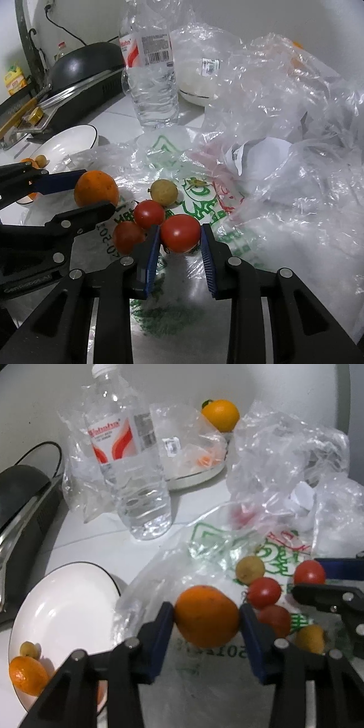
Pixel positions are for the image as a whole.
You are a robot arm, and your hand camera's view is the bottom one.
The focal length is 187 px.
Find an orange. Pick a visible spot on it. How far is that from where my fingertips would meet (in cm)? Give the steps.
Where the fingertips would meet: at (204, 610), depth ≈ 13.1 cm
Orange: at (206, 615), depth ≈ 10.4 cm
Forward = object depth - fingertip depth = 10.4 - 13.1 = -2.7 cm
Right of the fingertips ≈ 0.1 cm
Down from the fingertips ≈ -0.3 cm
Straight-line distance = sqrt(forward^2 + right^2 + down^2) = sqrt((-2.7)^2 + 0.1^2 + (-0.3)^2) = 2.7 cm
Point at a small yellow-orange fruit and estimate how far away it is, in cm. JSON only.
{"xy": [310, 639], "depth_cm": 11.2}
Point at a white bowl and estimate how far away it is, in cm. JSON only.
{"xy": [63, 608], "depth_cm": 16.6}
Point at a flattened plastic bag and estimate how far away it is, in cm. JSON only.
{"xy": [206, 684], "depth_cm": 11.7}
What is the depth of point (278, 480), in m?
0.171
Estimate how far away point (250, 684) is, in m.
0.113
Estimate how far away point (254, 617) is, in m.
0.102
